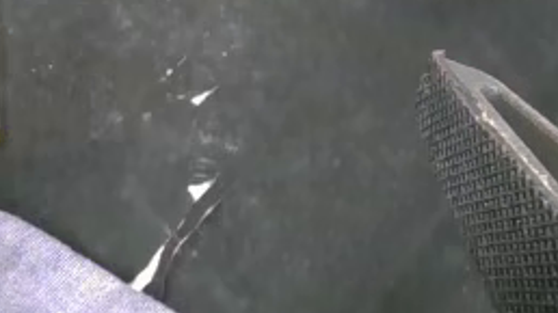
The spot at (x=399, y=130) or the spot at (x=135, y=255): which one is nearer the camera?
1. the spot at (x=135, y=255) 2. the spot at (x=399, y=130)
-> 1
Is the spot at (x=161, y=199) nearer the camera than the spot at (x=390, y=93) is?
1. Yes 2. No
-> 1
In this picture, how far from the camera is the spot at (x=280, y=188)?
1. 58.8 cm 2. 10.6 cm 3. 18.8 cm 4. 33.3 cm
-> 4
